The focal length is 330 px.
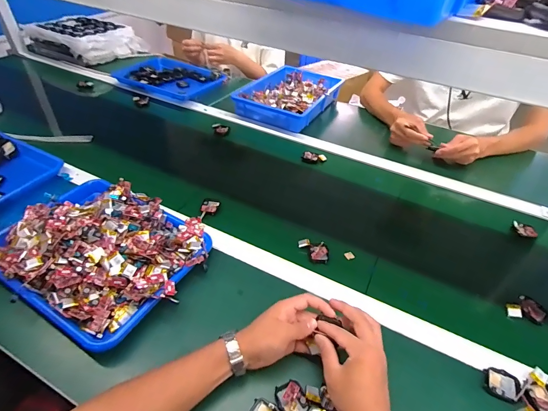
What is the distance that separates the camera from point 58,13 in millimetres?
1387

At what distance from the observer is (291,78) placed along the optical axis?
3.783 feet

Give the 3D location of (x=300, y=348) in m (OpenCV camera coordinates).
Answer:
(0.038, 0.201, 0.457)

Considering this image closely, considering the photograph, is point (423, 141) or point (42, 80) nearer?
point (423, 141)

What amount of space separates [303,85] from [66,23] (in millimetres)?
931

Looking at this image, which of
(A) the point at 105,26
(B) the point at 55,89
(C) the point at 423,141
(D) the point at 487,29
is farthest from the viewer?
(B) the point at 55,89

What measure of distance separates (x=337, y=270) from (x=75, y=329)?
417 millimetres

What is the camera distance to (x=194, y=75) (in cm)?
115.5

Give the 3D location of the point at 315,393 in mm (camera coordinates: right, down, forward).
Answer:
(55, 250, 431)

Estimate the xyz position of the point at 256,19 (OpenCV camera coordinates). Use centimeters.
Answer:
(-2.0, -20.8, 36.6)

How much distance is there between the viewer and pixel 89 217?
1.784 feet

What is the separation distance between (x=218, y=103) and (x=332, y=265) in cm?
71.7

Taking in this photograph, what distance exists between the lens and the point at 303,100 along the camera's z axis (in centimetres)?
101.3

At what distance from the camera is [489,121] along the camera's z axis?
0.98m

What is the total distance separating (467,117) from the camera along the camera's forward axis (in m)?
0.99

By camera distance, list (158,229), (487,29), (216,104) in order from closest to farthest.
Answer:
(487,29)
(158,229)
(216,104)

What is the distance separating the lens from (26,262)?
1.684ft

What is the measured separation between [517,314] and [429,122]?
0.70m

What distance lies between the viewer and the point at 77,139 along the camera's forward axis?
0.83 metres

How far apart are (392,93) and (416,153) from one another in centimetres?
86.7

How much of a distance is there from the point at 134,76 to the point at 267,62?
1.589ft

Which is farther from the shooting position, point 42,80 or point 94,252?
point 42,80
